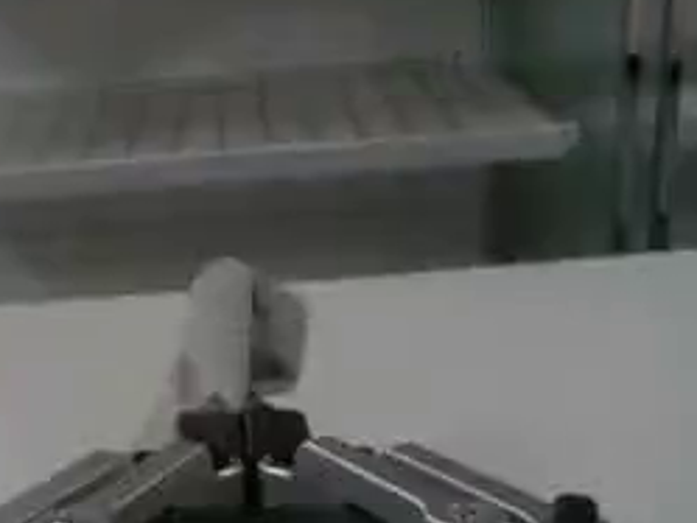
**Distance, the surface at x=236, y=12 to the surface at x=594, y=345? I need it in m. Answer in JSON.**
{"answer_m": 1.04}

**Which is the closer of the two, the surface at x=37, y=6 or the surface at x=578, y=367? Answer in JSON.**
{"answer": "surface at x=578, y=367"}

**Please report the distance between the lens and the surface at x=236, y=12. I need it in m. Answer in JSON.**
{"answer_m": 1.41}

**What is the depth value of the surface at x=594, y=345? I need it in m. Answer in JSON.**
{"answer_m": 0.51}

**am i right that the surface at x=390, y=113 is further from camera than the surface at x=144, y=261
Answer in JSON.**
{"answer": false}

